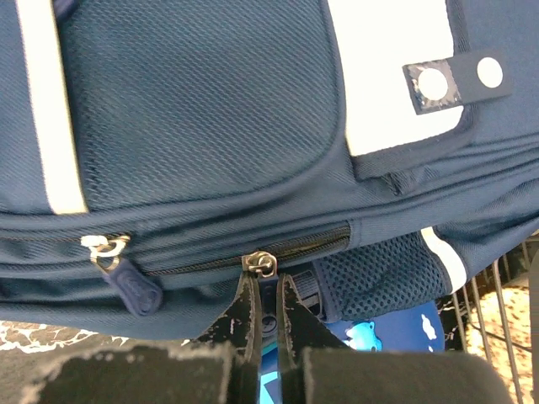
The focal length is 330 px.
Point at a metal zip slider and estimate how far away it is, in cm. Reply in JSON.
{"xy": [259, 263], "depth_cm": 12.4}
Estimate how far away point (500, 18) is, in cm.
16.8
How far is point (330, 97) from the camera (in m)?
0.13
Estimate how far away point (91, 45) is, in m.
0.11
